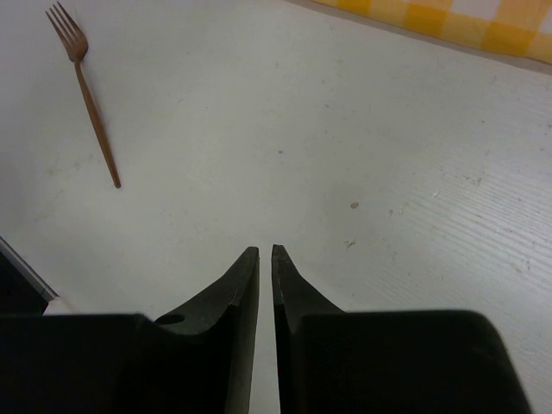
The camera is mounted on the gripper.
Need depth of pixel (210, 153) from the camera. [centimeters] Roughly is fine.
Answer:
About 28 cm
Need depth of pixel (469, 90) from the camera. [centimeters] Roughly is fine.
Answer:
About 22 cm
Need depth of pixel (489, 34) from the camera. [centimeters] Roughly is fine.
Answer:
About 21 cm
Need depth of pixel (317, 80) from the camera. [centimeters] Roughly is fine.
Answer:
About 26 cm
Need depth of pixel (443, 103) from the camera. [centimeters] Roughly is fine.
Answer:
About 23 cm
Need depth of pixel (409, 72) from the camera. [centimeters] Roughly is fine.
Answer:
About 24 cm
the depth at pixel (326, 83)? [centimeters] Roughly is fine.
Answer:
About 26 cm
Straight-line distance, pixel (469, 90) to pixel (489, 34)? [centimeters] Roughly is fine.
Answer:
About 3 cm
